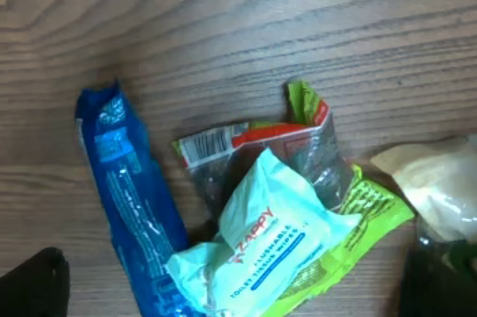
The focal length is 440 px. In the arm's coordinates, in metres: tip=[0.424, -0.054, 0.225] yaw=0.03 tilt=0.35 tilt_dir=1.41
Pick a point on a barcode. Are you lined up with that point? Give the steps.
Barcode: at (206, 144)
Going straight down, the gripper lands at: (204, 131)
Offset right in the picture ≈ 0.001 m
Offset up in the picture ≈ -0.008 m
Picture right, in the arm's axes = (cos(yaw), sin(yaw)) = (cos(0.03), sin(0.03)) = (1.000, 0.030)
Picture up, in the arm's axes = (-sin(yaw), cos(yaw)) = (-0.030, 1.000)
Move = offset right × picture right + offset up × picture up = 0.001 × (1.000, 0.030) + (-0.008) × (-0.030, 1.000) = (0.001, -0.008) m
New position = tip + move = (0.424, -0.054) + (0.001, -0.008) = (0.425, -0.062) m
Length of the move = √(0.001² + (-0.008)²) = 0.008 m
Lined up (within 0.02 m)? 0.008 < 0.02, so yes
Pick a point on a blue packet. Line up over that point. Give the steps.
Blue packet: at (149, 231)
Going straight down, the gripper lands at: (204, 131)
Offset right in the picture ≈ -0.037 m
Offset up in the picture ≈ -0.065 m
Picture right, in the arm's axes = (cos(yaw), sin(yaw)) = (cos(0.03), sin(0.03)) = (1.000, 0.030)
Picture up, in the arm's axes = (-sin(yaw), cos(yaw)) = (-0.030, 1.000)
Move = offset right × picture right + offset up × picture up = -0.037 × (1.000, 0.030) + (-0.065) × (-0.030, 1.000) = (-0.035, -0.066) m
New position = tip + move = (0.424, -0.054) + (-0.035, -0.066) = (0.389, -0.120) m
Length of the move = √((-0.035)² + (-0.066)²) = 0.075 m
Already lined up (within 0.02 m)? 0.075 ≥ 0.02, so no
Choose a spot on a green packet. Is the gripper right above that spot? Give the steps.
Green packet: at (370, 202)
Going straight down, the gripper lands at: (204, 131)
Offset right in the picture ≈ 0.122 m
Offset up in the picture ≈ -0.054 m
Picture right, in the arm's axes = (cos(yaw), sin(yaw)) = (cos(0.03), sin(0.03)) = (1.000, 0.030)
Picture up, in the arm's axes = (-sin(yaw), cos(yaw)) = (-0.030, 1.000)
Move = offset right × picture right + offset up × picture up = 0.122 × (1.000, 0.030) + (-0.054) × (-0.030, 1.000) = (0.124, -0.050) m
New position = tip + move = (0.424, -0.054) + (0.124, -0.050) = (0.548, -0.104) m
Length of the move = √(0.124² + (-0.050)²) = 0.134 m
Lined up (within 0.02 m)? 0.134 ≥ 0.02, so no
